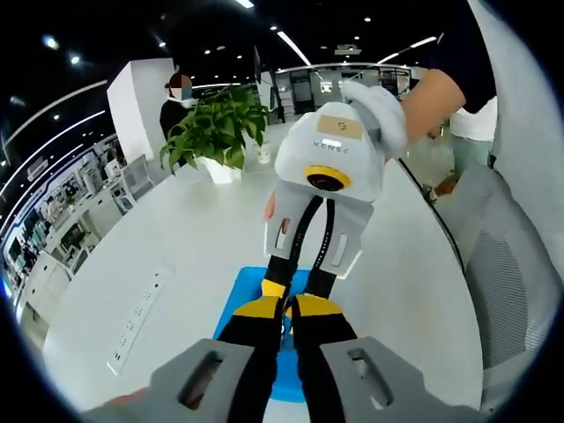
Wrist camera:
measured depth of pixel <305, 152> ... 0.1 meters
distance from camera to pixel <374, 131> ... 0.1 meters
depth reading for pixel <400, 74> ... 3.6 meters
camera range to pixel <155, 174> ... 2.2 meters
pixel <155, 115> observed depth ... 2.1 meters
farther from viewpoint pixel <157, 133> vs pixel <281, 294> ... pixel <157, 133>
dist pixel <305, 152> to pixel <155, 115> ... 3.3 meters
